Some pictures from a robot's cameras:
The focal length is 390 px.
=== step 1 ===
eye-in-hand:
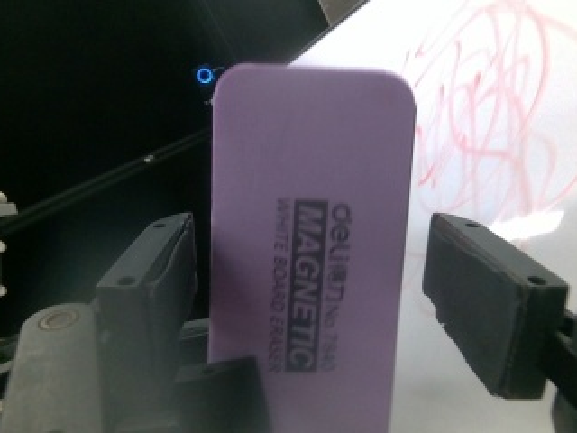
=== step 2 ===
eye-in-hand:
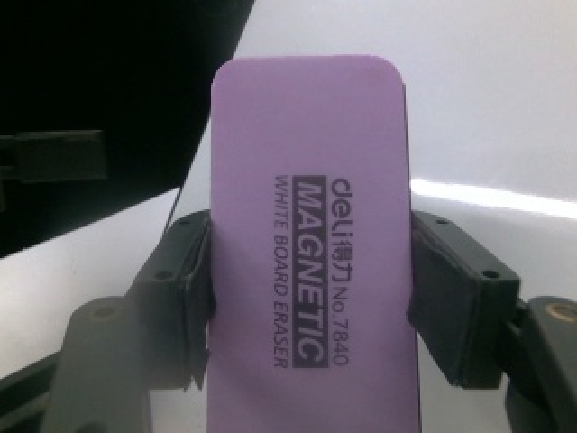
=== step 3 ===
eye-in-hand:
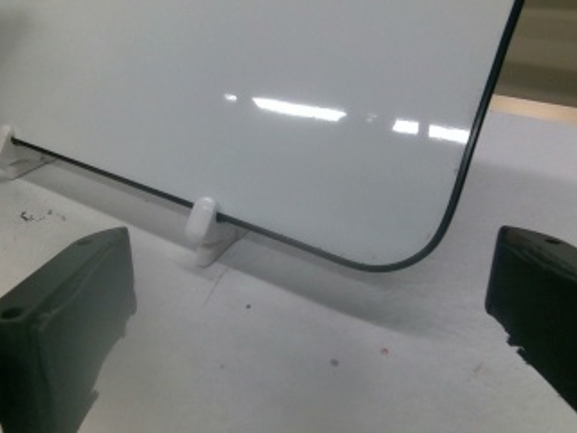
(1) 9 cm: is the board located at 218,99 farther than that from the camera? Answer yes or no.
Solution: yes
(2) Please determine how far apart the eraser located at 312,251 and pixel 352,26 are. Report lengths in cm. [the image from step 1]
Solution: 22.9
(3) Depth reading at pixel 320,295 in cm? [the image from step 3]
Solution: 18.6
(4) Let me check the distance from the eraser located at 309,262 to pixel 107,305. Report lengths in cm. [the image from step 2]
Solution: 4.0
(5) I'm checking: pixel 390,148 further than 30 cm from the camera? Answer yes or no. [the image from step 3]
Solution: no
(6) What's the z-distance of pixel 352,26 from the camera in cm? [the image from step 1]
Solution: 26.9
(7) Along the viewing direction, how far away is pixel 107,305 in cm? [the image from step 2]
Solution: 6.3
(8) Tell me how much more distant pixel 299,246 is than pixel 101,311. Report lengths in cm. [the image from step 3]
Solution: 9.7
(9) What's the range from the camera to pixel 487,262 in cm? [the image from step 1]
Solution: 7.5
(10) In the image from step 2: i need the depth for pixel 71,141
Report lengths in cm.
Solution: 18.4
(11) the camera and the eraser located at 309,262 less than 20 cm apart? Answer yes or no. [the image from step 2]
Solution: yes
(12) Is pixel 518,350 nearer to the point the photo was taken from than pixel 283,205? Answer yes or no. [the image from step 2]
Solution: yes
